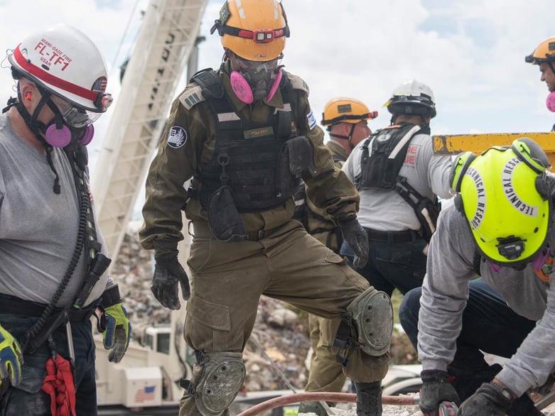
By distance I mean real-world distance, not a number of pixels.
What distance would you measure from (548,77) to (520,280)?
3.72 meters

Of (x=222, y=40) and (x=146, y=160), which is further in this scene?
(x=146, y=160)

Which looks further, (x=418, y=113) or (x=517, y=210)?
(x=418, y=113)

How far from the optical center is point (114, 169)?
1156cm

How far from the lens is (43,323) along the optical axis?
10.4ft

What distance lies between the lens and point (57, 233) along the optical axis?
3.25m

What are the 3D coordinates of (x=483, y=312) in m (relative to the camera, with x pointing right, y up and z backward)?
(0.91, -0.46, -3.49)

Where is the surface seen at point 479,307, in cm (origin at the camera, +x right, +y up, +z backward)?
(90, -44, -349)

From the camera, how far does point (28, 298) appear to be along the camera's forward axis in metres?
3.18

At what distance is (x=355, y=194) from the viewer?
4019 millimetres

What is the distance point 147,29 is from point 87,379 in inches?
350

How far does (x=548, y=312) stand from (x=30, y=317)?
202 cm

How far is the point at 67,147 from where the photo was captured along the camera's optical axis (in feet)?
11.3

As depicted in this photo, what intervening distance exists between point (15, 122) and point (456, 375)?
84.1 inches

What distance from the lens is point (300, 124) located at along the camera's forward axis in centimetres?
387

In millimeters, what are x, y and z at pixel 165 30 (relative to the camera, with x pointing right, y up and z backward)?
(-1625, 2580, -11692)

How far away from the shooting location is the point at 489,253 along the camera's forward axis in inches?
115

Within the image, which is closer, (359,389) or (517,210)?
(517,210)

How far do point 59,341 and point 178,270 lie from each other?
67cm

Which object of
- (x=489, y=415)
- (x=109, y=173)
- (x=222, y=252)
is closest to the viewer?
(x=489, y=415)

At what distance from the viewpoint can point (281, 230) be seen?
3.82 metres

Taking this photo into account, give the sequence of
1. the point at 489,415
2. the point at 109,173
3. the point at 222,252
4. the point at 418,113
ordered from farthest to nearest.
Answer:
the point at 109,173 → the point at 418,113 → the point at 222,252 → the point at 489,415

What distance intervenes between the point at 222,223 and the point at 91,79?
2.79 ft
